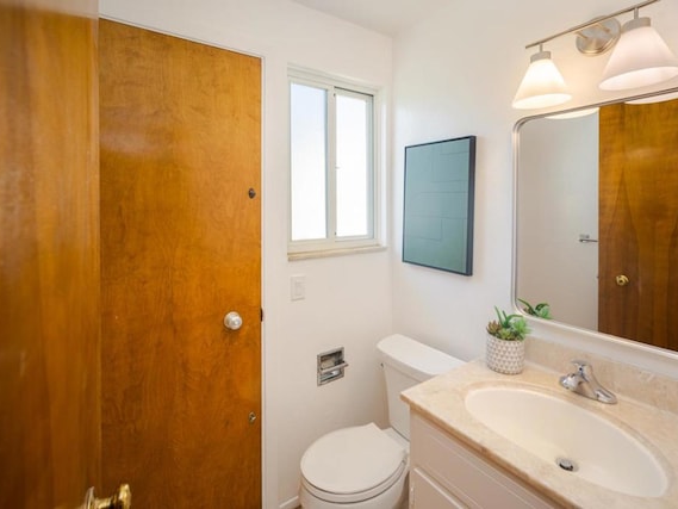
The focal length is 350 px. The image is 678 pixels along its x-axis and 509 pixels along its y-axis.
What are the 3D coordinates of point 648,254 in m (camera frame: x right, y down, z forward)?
(0.94, 0.00, 1.03)

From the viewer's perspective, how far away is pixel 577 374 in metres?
1.12

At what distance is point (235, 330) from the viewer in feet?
4.96

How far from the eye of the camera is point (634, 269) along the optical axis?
1.07 m

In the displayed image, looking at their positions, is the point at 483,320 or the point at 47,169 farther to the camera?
the point at 483,320

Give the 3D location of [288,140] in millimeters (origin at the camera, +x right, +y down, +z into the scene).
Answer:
(-227, -525, 1625)

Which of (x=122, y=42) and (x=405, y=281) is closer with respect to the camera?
(x=122, y=42)

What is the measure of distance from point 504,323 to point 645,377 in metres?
0.44

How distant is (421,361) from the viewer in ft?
5.22

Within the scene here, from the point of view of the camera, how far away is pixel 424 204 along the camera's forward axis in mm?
1773

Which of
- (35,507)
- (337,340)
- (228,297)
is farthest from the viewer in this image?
(337,340)

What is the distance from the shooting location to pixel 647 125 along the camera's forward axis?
1.02m

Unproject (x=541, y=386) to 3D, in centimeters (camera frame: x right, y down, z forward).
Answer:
(70, 46, 118)

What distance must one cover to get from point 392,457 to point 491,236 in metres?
1.01

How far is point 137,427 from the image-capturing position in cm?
133

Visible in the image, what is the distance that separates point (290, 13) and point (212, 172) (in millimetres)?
820

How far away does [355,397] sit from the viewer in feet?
6.37

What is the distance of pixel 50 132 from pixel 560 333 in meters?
1.48

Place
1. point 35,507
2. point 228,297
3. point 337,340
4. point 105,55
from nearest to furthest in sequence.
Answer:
point 35,507
point 105,55
point 228,297
point 337,340

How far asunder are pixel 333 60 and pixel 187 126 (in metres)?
0.82

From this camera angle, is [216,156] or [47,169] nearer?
[47,169]

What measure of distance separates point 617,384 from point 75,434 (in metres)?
1.40

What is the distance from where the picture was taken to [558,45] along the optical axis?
3.96 ft
